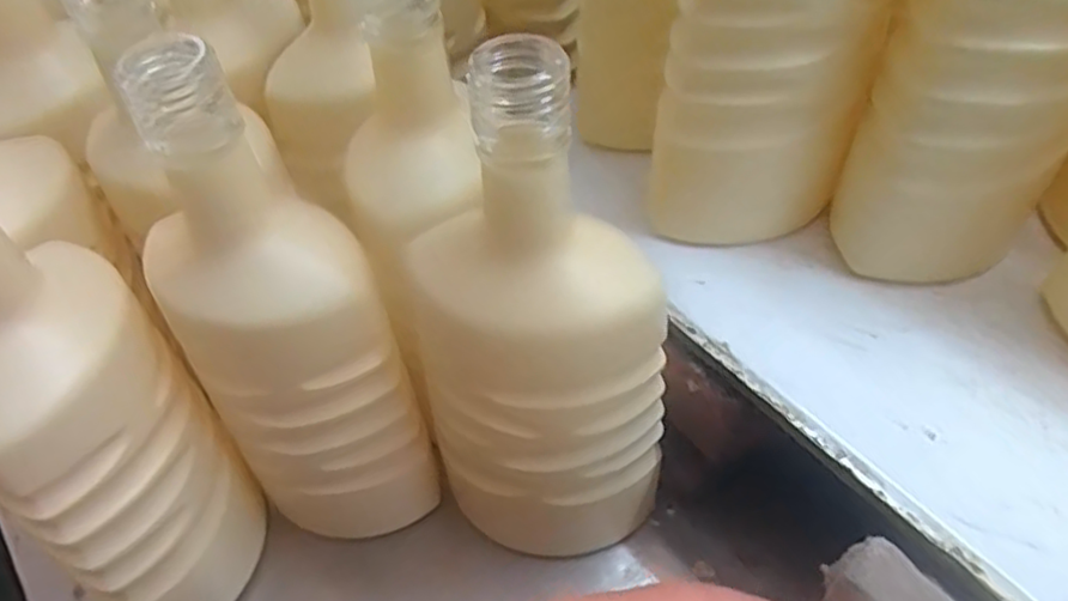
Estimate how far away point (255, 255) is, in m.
0.285
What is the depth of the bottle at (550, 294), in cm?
31.0
